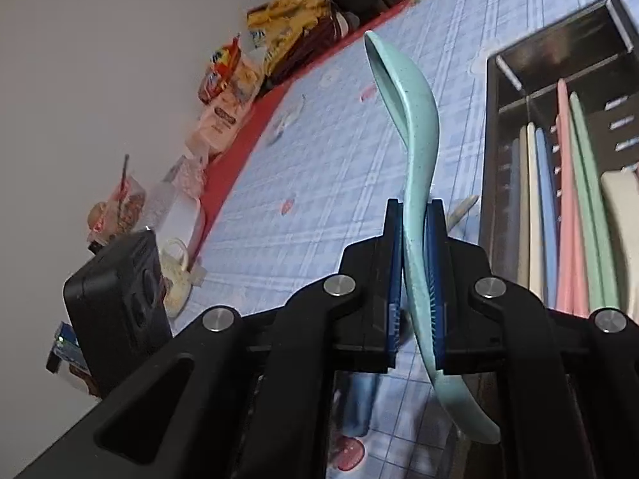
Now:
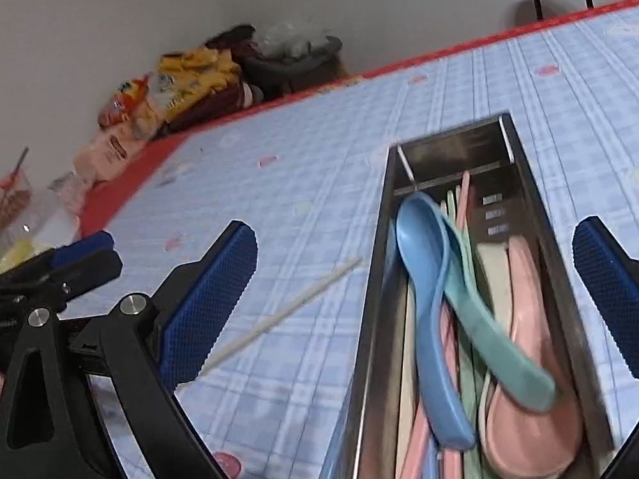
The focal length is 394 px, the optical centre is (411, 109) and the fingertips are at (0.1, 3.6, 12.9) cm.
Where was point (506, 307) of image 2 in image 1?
out of view
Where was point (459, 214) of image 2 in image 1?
[578, 132]
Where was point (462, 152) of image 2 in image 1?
[571, 47]
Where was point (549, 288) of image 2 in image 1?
out of view
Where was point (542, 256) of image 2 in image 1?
out of view
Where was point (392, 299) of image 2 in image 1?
[512, 252]
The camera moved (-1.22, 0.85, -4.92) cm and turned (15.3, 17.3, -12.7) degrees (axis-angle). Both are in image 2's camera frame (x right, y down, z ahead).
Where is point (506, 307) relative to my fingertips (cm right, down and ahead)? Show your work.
Same point in image 1: out of view, so can't triangulate
Depth by eye ≈ 16.5 cm
Right of the camera ≈ 4.5 cm
Down from the camera ≈ 9.4 cm
Offset = (right, down, depth) − fingertips = (4.5, 9.4, 16.5) − (0.1, 3.6, 12.9) = (4.4, 5.8, 3.6) cm
Between the fingers? no
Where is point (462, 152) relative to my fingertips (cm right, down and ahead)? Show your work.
Same point in image 1: (571, 47)
Lens distortion: too large to triangulate
Depth by eye ≈ 30.1 cm
Right of the camera = (x − centre x) × depth / focal length = (462 − 411) × 30.1 / 394 = 3.9 cm
Down from the camera = (y − centre y) × depth / focal length = (152 − 109) × 30.1 / 394 = 3.3 cm
Offset = (right, down, depth) − fingertips = (3.9, 3.3, 30.1) − (0.1, 3.6, 12.9) = (3.8, -0.3, 17.2) cm
Between the fingers? no
